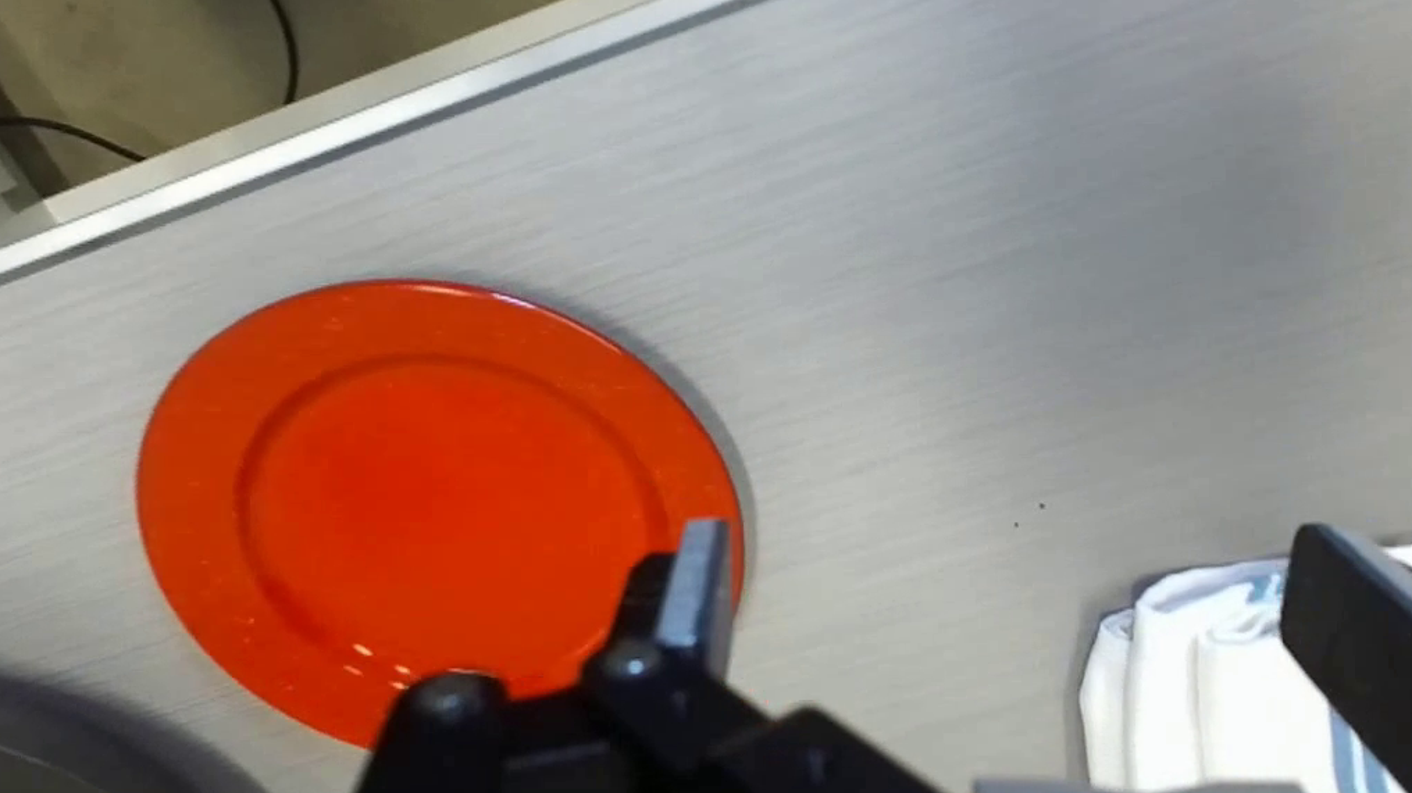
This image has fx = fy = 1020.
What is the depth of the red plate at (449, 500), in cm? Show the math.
Real size ≈ 24.9 cm
Opposite edges: (154, 575), (690, 411)
Size in pixels = √((690 - 154)² + (575 - 411)²) = 561 px
Depth = focal length · real size / size in pixels = 1020 · 24.9 / 561 = 45.3 cm
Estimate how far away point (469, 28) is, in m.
1.337
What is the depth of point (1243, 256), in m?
0.417
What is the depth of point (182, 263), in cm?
40.0
